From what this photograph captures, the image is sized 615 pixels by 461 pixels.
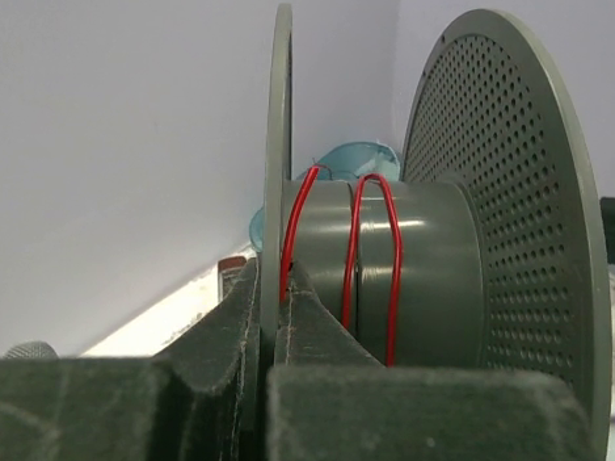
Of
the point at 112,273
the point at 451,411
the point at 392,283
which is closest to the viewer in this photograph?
the point at 451,411

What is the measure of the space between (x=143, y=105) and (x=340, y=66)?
400 mm

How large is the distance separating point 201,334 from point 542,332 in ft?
0.285

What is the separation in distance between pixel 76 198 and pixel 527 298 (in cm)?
68.4

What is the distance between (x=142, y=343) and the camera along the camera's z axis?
85.9 cm

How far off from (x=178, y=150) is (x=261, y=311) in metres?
0.721

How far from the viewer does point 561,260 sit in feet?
0.399

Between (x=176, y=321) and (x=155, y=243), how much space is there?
0.465 ft

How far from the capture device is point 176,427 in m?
0.045

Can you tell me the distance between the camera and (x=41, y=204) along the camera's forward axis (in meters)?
0.669

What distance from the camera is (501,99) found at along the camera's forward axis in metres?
0.150

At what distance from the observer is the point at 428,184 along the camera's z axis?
7.00 inches

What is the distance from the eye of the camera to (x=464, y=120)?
0.578ft

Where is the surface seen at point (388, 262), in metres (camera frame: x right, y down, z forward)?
(0.025, 0.009, 0.158)

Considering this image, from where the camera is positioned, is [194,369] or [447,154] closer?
[194,369]

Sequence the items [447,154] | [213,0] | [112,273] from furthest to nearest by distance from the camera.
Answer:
[112,273] > [213,0] > [447,154]

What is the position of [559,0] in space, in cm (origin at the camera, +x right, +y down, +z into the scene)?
(38.0, -34.7, 75.9)

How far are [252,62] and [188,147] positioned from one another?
16.8cm

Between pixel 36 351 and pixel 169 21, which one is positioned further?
pixel 169 21

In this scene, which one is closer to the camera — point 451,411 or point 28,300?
point 451,411

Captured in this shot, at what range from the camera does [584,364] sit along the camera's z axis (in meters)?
0.114

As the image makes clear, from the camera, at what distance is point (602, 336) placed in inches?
4.35

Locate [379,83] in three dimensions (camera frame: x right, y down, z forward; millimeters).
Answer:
(150, -306, 1058)
